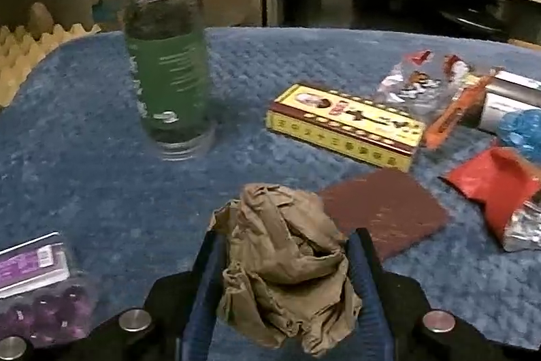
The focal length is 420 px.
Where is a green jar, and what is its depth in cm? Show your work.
Pixel: (170, 77)
Endpoints: (132, 69), (208, 58)
Size in pixels = sqrt((208 - 132)^2 + (69 - 58)^2) = 77 px
True size: about 5.4 cm
Distance = focal length * true size / size in pixels = 420 * 5.4 / 77 = 29.5 cm
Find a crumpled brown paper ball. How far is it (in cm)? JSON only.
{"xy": [289, 272], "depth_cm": 9.9}
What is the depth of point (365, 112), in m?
0.340
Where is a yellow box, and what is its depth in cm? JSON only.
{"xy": [347, 127], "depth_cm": 32.1}
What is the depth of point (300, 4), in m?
0.953
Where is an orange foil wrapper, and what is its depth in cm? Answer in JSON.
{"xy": [524, 190], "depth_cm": 22.8}
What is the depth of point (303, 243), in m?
0.109
